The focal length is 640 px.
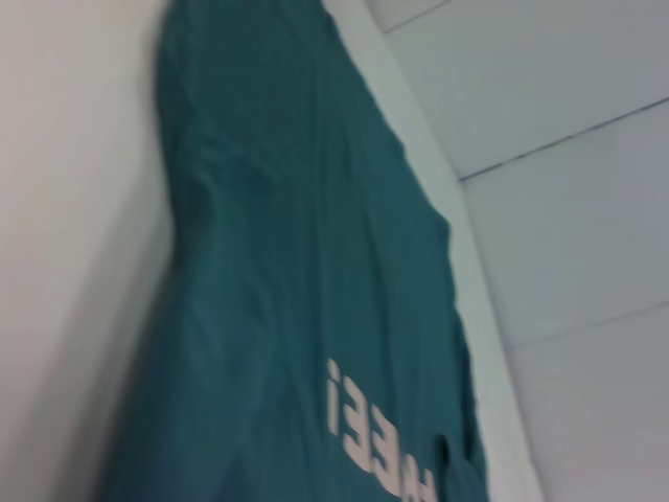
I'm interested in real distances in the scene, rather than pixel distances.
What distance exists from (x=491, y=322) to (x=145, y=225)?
0.886m

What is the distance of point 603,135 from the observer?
47.62 inches

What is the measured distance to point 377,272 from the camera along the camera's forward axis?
0.546m

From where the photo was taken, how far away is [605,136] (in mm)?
1206

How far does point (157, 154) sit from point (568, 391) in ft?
2.922

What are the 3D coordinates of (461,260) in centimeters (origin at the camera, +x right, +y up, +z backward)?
(21.1, -0.9, -100.4)

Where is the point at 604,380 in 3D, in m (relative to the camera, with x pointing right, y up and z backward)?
(0.429, -0.194, -0.997)

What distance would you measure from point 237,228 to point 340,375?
0.409 ft

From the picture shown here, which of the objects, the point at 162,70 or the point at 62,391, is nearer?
the point at 62,391

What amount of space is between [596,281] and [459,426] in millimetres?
575

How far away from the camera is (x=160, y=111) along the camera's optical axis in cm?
30.9

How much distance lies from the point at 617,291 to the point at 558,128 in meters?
0.340

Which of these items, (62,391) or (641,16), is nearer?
(62,391)

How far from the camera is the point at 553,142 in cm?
124.1

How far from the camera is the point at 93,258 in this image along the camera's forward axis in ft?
0.760

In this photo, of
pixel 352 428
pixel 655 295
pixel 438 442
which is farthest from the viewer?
pixel 655 295

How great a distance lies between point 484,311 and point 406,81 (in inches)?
16.31

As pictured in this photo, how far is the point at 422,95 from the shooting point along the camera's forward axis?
1131mm

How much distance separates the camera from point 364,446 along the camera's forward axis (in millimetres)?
395

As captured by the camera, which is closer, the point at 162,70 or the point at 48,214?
the point at 48,214

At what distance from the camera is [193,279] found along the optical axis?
0.804 ft

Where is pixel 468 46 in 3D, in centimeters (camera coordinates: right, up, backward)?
(23.3, 34.4, -105.8)

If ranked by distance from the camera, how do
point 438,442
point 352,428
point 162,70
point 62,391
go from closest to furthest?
1. point 62,391
2. point 162,70
3. point 352,428
4. point 438,442
